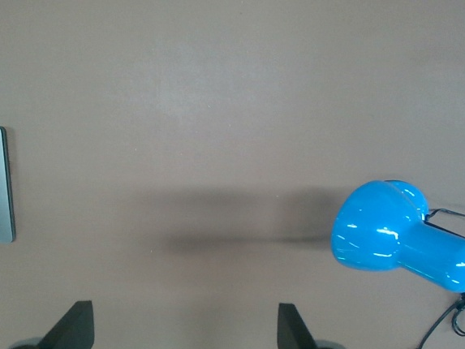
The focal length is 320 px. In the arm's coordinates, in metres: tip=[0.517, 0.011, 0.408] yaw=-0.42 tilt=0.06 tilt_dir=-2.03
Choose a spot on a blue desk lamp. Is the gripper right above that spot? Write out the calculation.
Blue desk lamp: at (399, 234)
Going straight down, the gripper lands at: (201, 190)
Error right in the picture ≈ 0.211 m
Error up in the picture ≈ -0.012 m
Picture right, in the arm's axes = (cos(yaw), sin(yaw)) = (cos(-0.42), sin(-0.42)) = (0.913, -0.408)
Picture up, in the arm's axes = (-sin(yaw), cos(yaw)) = (0.408, 0.913)
Move = error right · picture right + error up · picture up = 0.211 · (0.913, -0.408) + (-0.012) · (0.408, 0.913) = (0.188, -0.097) m
Goal = tip + move = (0.517, 0.011) + (0.188, -0.097) = (0.705, -0.086) m
Distance to move = √(0.188² + (-0.097)²) = 0.212 m
Lined up (within 0.02 m)? 0.212 ≥ 0.02, so no
